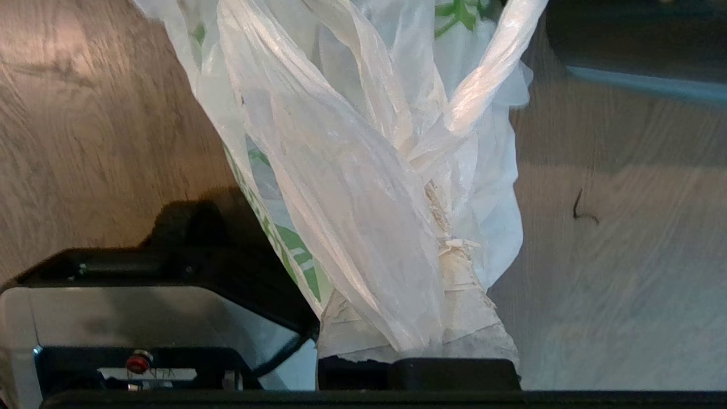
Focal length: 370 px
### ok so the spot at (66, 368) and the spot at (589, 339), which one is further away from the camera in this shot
spot at (589, 339)

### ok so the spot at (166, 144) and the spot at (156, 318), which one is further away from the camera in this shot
spot at (166, 144)

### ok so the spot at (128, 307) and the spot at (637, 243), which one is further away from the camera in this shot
spot at (637, 243)

